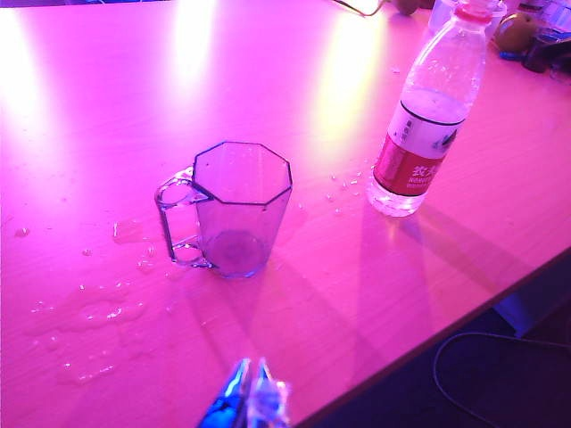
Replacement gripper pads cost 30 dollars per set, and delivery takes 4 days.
left or right of the jaws: the shallow puddle seen at (85, 316) left
Quick one: depth of the shallow puddle seen at (85, 316)? approximately 32.4 cm
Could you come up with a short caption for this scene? Spilled drops under pink light
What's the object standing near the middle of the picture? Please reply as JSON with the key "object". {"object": "clear mug with a handle"}
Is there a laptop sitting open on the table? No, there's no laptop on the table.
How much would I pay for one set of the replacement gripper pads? 30 dollars
